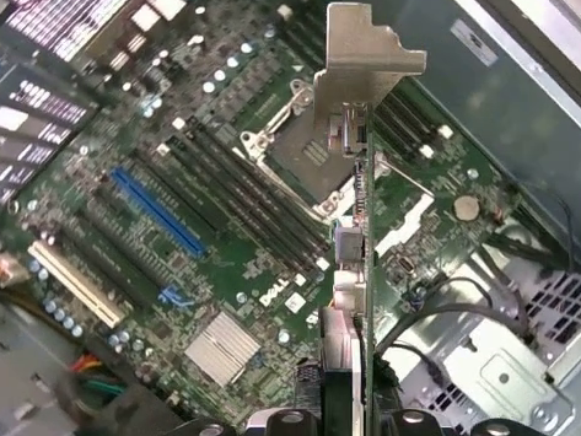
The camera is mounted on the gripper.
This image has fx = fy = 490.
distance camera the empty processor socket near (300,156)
approx. 37.4cm
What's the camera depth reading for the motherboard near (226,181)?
approx. 37.7cm
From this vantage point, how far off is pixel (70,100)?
approx. 34.1cm
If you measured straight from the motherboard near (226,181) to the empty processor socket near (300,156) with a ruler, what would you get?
approx. 6.0cm
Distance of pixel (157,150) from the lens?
approx. 35.4cm
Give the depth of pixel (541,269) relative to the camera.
approx. 38.6cm
